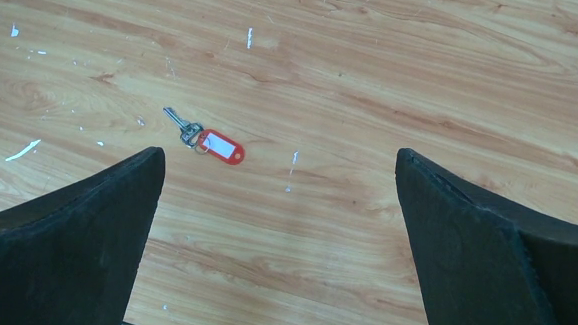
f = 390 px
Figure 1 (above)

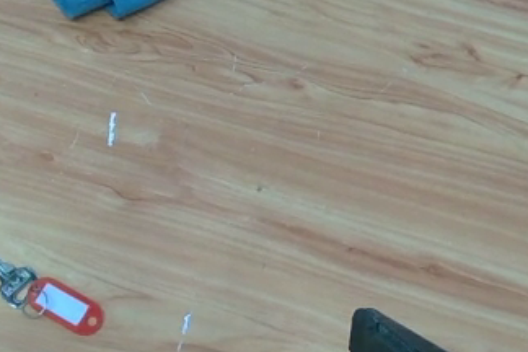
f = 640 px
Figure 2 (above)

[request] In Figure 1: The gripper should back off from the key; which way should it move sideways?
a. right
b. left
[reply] a.
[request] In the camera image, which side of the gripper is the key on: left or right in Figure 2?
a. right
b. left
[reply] b.
